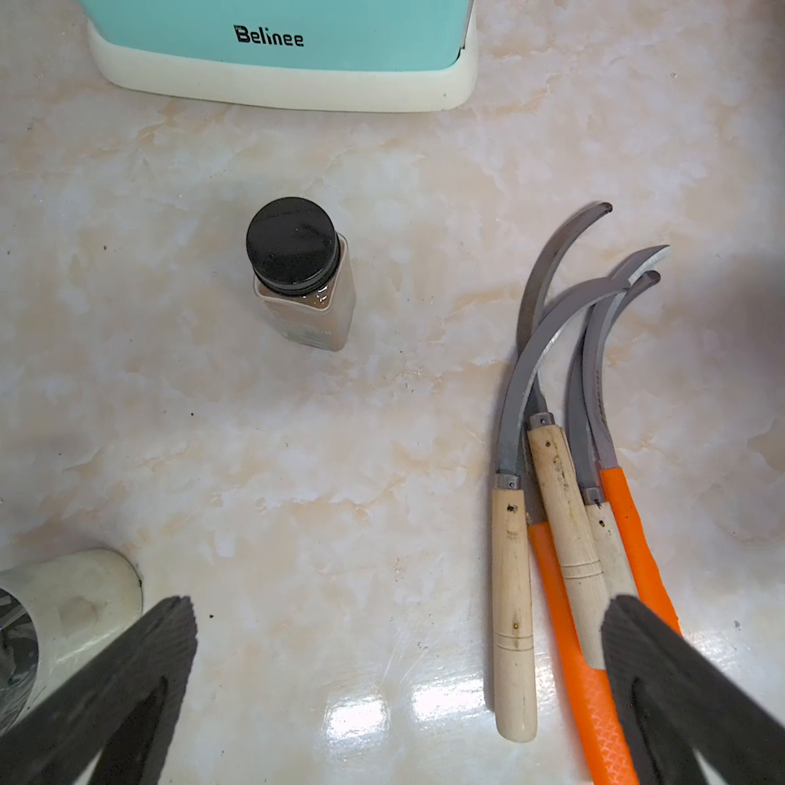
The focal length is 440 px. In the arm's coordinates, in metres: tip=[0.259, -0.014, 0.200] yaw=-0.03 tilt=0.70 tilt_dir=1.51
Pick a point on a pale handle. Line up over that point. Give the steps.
Pale handle: pixel (513, 598)
Going straight down, the gripper lands at: (386, 533)
Offset right in the picture ≈ 0.072 m
Offset up in the picture ≈ -0.032 m
Picture right, in the arm's axes = (cos(yaw), sin(yaw)) = (cos(-0.03), sin(-0.03)) = (1.000, -0.030)
Picture up, in the arm's axes = (-sin(yaw), cos(yaw)) = (0.030, 1.000)
Move = offset right × picture right + offset up × picture up = 0.072 × (1.000, -0.030) + (-0.032) × (0.030, 1.000) = (0.071, -0.034) m
Target = tip + move = (0.259, -0.014) + (0.071, -0.034) = (0.330, -0.048) m
Length of the move = √(0.071² + (-0.034)²) = 0.079 m
Already lined up (within 0.02 m)? 0.079 ≥ 0.02, so no
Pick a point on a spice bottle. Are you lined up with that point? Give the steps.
Spice bottle: pixel (299, 252)
Going straight down, the gripper lands at: (386, 533)
Offset right in the picture ≈ -0.042 m
Offset up in the picture ≈ 0.125 m
Picture right, in the arm's axes = (cos(yaw), sin(yaw)) = (cos(-0.03), sin(-0.03)) = (1.000, -0.030)
Picture up, in the arm's axes = (-sin(yaw), cos(yaw)) = (0.030, 1.000)
Move = offset right × picture right + offset up × picture up = -0.042 × (1.000, -0.030) + 0.125 × (0.030, 1.000) = (-0.038, 0.126) m
Target = tip + move = (0.259, -0.014) + (-0.038, 0.126) = (0.221, 0.112) m
Length of the move = √((-0.038)² + 0.126²) = 0.132 m
Lined up (within 0.02 m)? 0.132 ≥ 0.02, so no
